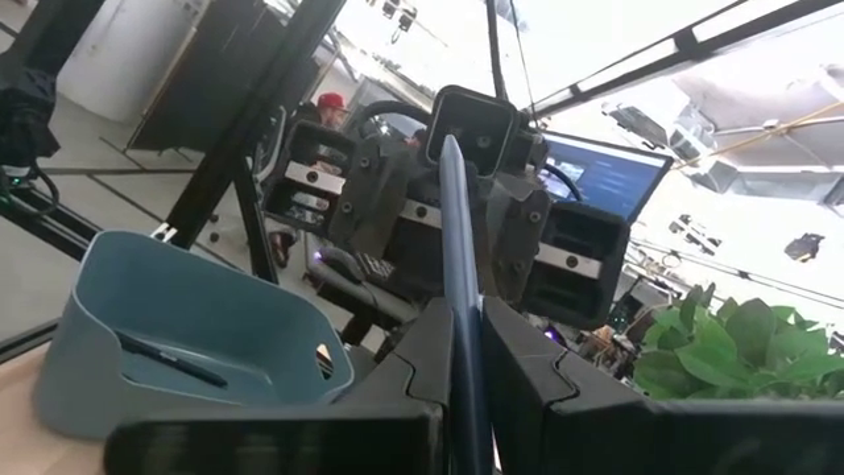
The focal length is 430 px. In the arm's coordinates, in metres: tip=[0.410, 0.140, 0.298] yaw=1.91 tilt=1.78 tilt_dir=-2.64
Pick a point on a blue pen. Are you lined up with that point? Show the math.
Blue pen: pixel (455, 251)
Spot straight below the gripper: (464, 312)
Gap right in the picture ≈ -0.010 m
Gap up in the picture ≈ 0.009 m
Picture right, in the arm's axes = (cos(yaw), sin(yaw)) = (cos(1.91), sin(1.91)) = (-0.333, 0.943)
Picture up, in the arm's axes = (-sin(yaw), cos(yaw)) = (-0.943, -0.333)
Move = gap right × picture right + gap up × picture up = -0.010 × (-0.333, 0.943) + 0.009 × (-0.943, -0.333) = (-0.005, -0.012) m
Target = tip + move = (0.410, 0.140) + (-0.005, -0.012) = (0.405, 0.128) m
Length of the move = √((-0.005)² + (-0.012)²) = 0.013 m
Lined up (within 0.02 m)? 0.013 < 0.02, so yes
